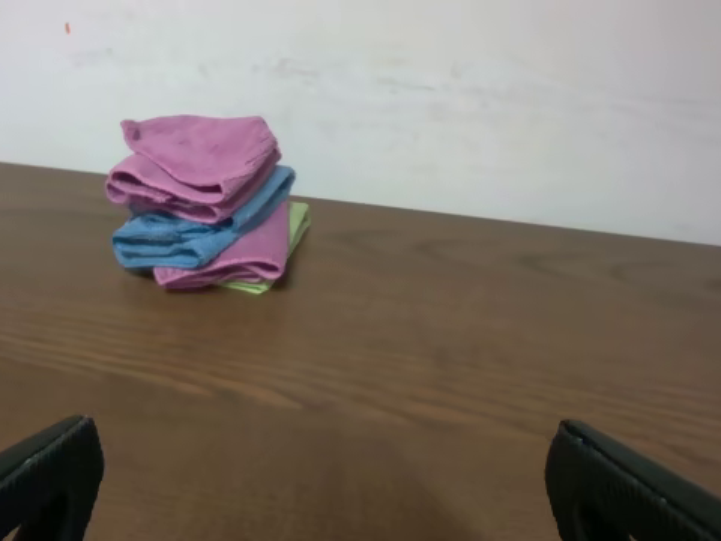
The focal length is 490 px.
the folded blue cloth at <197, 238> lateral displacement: Left: 10.0 cm
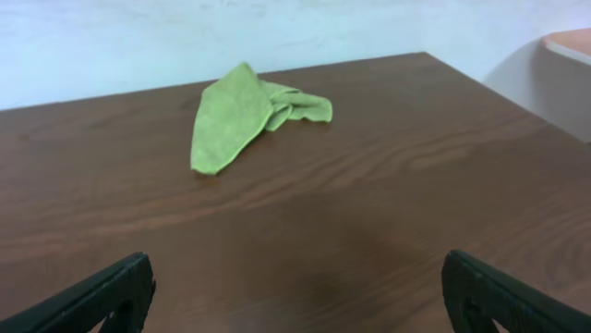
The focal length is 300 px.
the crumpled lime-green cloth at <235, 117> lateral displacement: Left: 8.8 cm
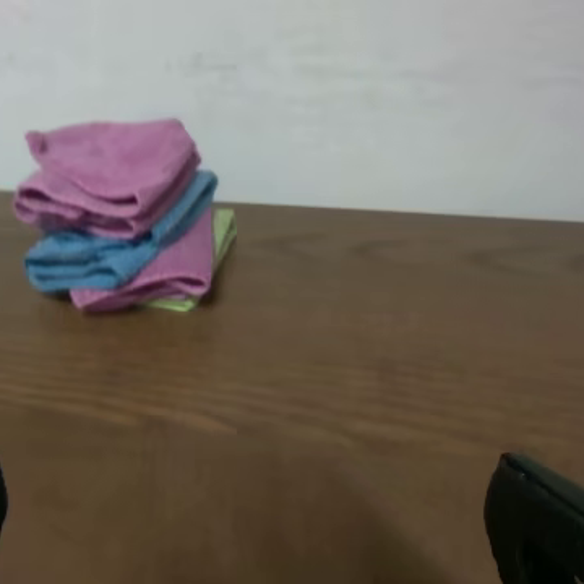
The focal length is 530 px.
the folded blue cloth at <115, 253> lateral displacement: Left: 9.4 cm
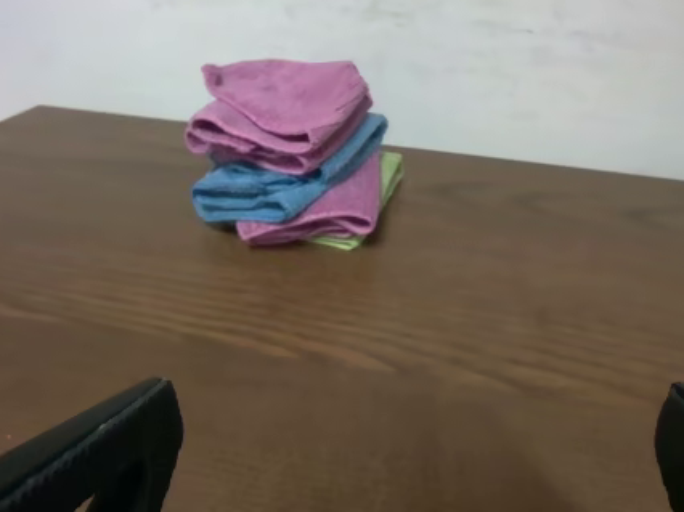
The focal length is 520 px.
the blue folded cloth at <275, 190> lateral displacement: Left: 10.6 cm
